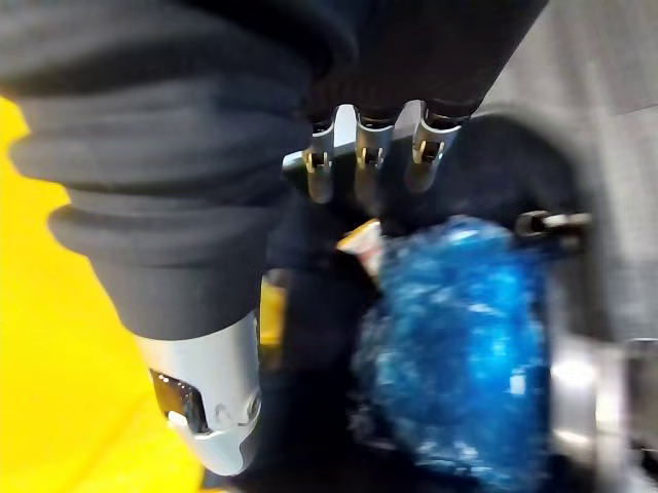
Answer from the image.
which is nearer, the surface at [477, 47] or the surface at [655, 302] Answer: the surface at [477, 47]
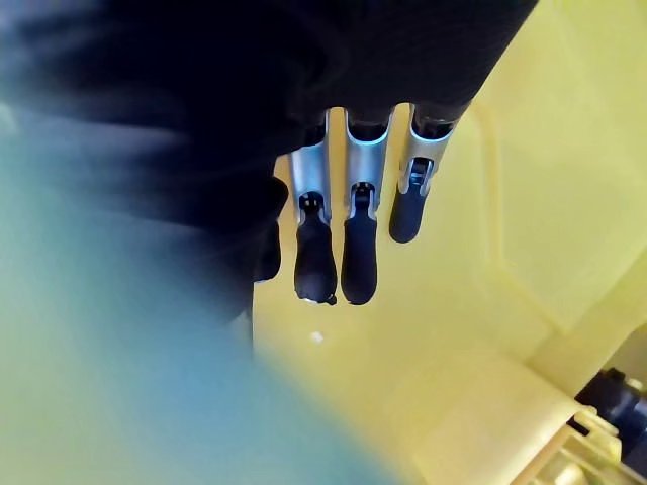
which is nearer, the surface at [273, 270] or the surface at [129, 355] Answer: the surface at [129, 355]
